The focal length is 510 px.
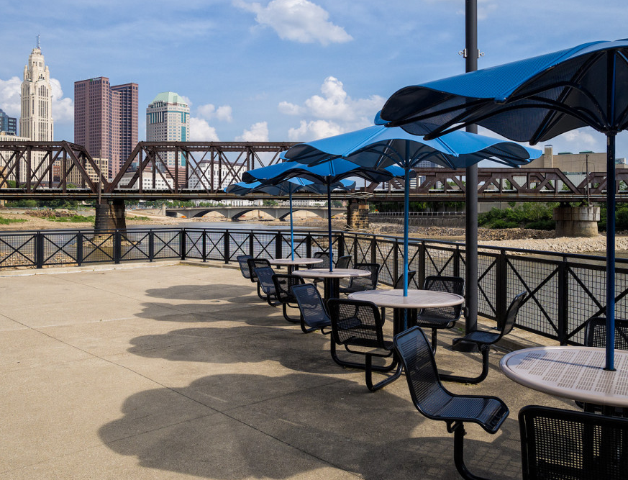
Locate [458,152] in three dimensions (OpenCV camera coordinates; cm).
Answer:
(158, -95, 556)

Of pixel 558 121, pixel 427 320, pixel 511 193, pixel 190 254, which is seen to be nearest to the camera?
pixel 558 121

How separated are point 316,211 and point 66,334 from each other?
62182 mm

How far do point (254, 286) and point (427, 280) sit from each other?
6.43 metres

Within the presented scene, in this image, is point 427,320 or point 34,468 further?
point 427,320

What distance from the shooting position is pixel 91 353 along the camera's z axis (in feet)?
22.3

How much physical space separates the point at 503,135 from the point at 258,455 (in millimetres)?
3813

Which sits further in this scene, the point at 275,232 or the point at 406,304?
the point at 275,232

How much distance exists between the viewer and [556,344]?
7.10 metres

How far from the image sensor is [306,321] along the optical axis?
674 cm

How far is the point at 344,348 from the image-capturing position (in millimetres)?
7212

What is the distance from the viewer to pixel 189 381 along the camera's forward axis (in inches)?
224

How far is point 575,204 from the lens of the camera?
2411 inches

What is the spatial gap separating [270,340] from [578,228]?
60946 mm

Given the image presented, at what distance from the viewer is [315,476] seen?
11.6ft

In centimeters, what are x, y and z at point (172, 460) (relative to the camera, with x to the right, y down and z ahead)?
(-104, 162, 381)

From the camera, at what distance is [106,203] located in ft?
200

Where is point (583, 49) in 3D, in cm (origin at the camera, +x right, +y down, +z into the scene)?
(157, -111, 295)

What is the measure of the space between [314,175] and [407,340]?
6326 millimetres

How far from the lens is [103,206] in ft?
192

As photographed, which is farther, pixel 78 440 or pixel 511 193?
pixel 511 193

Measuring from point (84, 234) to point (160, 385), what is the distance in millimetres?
14068

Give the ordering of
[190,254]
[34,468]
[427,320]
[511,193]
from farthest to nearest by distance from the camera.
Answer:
[511,193] → [190,254] → [427,320] → [34,468]
